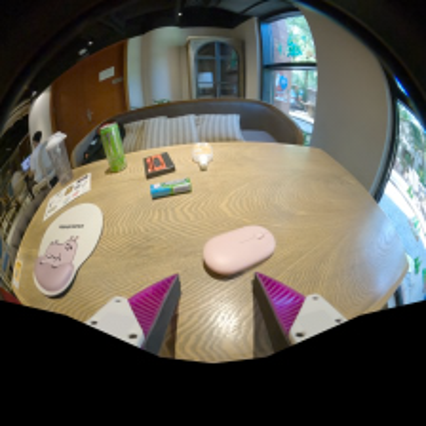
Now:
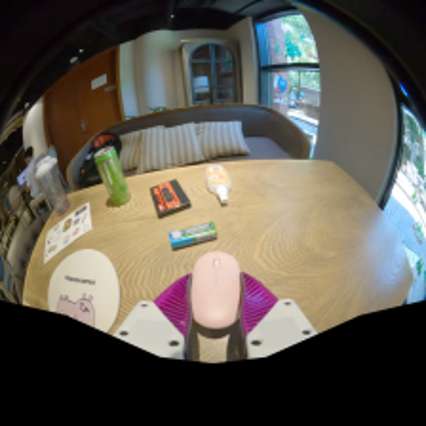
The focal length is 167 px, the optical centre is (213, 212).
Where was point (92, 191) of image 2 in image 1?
[94, 165]
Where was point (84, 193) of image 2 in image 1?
[87, 167]
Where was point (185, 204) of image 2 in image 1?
[170, 168]
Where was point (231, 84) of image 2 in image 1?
[235, 81]
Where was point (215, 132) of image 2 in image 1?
[214, 123]
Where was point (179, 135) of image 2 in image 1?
[180, 125]
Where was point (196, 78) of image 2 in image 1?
[201, 74]
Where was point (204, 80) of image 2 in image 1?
[208, 76]
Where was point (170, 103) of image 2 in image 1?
[174, 97]
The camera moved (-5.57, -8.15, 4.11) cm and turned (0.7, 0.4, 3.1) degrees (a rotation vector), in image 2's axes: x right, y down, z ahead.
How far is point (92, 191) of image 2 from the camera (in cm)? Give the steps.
Same point in image 1: (94, 165)
Lens distortion: too large to triangulate
Depth by eye ≈ 47.3 cm
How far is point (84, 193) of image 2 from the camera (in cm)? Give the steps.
Same point in image 1: (87, 167)
Lens distortion: too large to triangulate
Depth by eye ≈ 47.3 cm
